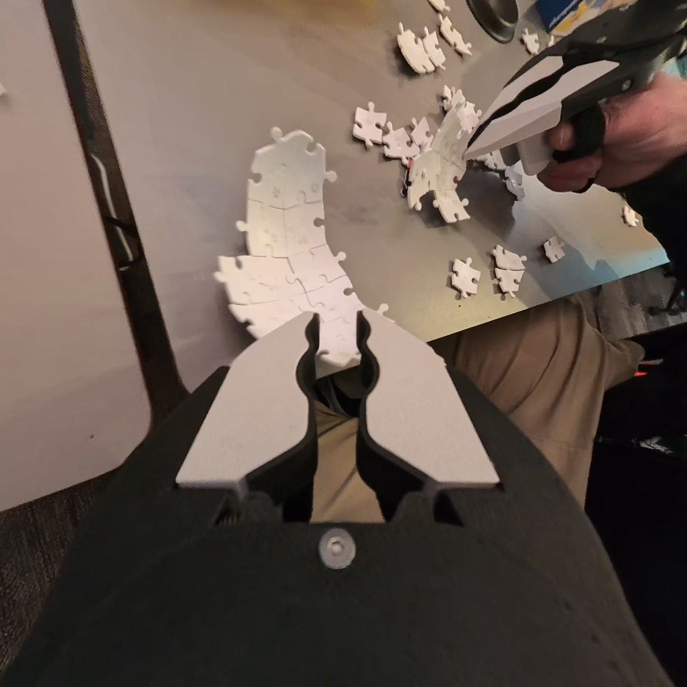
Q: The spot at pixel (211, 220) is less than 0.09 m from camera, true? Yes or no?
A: No.
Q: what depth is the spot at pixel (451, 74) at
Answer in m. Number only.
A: 0.298
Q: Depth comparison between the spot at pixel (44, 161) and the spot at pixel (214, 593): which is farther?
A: spot at pixel (44, 161)
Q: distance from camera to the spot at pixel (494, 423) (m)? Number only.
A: 0.076
